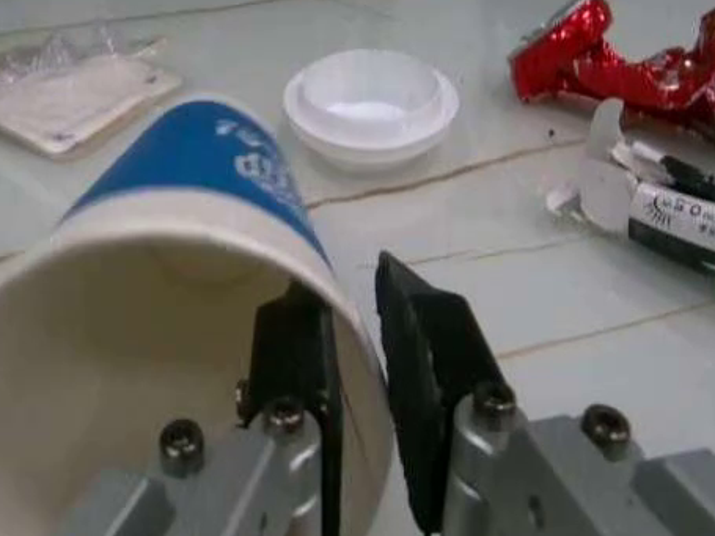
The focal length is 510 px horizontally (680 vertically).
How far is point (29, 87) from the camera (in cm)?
34.4
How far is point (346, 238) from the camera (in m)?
0.216
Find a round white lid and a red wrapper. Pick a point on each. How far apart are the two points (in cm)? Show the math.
Round white lid: at (370, 101), depth ≈ 29.1 cm
Red wrapper: at (649, 82), depth ≈ 23.7 cm
Difference in the image plane ≈ 12.5 cm
Depth difference = 29.1 - 23.7 = 5.4 cm
Distance = √(difference in the image plane² + depth difference²) = √(12.5² + 5.4²) = 13.6 cm
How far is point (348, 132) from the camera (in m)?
0.248
